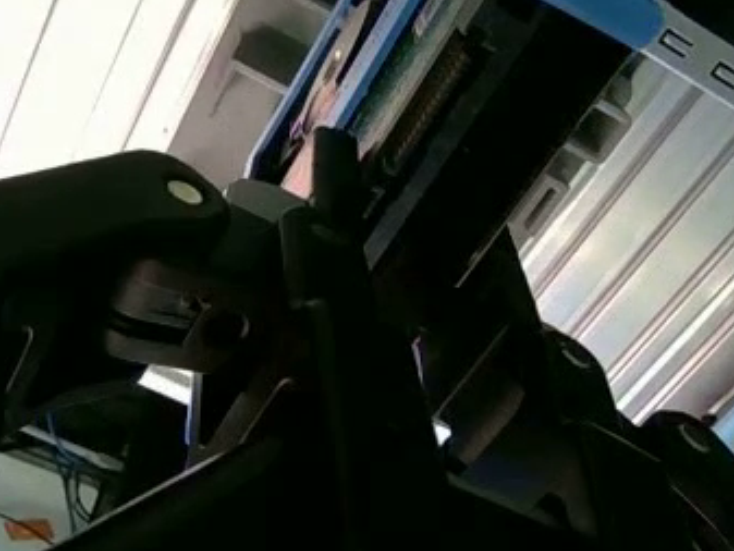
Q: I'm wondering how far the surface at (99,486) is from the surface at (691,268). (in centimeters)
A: 121.0 centimeters.
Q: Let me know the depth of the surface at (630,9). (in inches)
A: 4.6 inches.
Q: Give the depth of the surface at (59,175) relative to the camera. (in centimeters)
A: 10.1 centimeters.
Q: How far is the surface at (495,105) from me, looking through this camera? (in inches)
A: 5.1 inches.
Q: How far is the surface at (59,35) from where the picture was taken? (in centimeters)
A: 45.2 centimeters.
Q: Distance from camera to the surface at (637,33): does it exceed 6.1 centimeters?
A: Yes.
